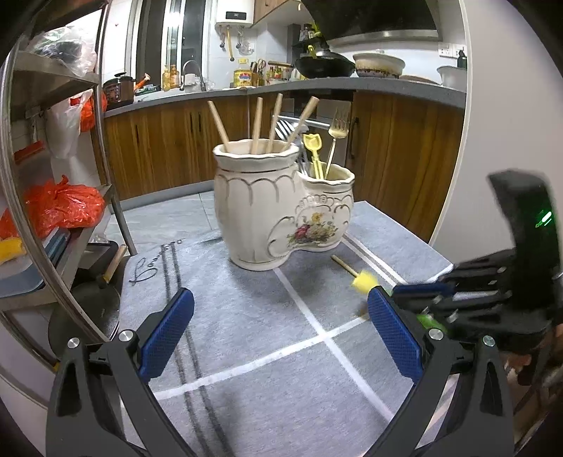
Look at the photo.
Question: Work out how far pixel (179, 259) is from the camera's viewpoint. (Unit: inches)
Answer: 9.7 in

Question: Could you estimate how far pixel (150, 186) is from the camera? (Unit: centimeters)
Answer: 138.9 cm

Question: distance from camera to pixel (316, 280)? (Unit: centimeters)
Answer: 23.6 cm

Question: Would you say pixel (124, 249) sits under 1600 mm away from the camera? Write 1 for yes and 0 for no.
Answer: 1

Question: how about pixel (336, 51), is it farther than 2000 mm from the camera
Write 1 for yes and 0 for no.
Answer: 0

